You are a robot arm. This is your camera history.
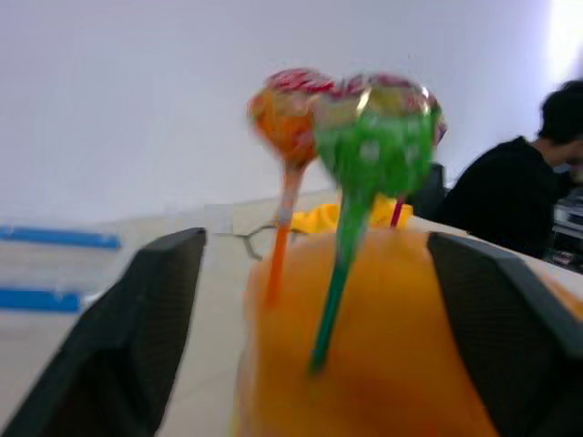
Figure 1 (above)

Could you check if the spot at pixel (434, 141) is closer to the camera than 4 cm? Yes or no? No.
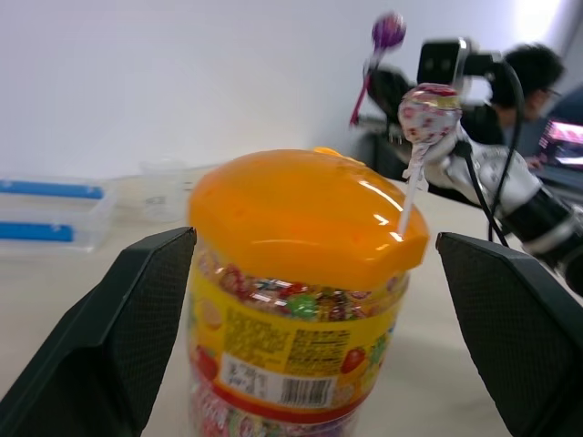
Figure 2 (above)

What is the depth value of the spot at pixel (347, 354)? Estimated at 15.5 cm.
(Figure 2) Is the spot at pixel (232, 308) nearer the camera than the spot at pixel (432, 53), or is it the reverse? The spot at pixel (232, 308) is closer to the camera.
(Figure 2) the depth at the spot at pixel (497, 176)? Depth: 34.6 cm.
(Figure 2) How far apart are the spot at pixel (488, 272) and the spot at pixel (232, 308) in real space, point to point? Straight line: 9.9 cm.
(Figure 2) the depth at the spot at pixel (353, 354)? Somewhere near 15.7 cm.
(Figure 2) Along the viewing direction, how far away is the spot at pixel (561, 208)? Approximately 34.3 cm.
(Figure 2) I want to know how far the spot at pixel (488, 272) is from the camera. The depth is 7.8 cm.
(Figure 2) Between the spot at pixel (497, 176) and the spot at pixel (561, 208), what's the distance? Best guess: 6.9 cm.
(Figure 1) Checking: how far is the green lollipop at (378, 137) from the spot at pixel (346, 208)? Roughly 1.9 cm in a straight line.
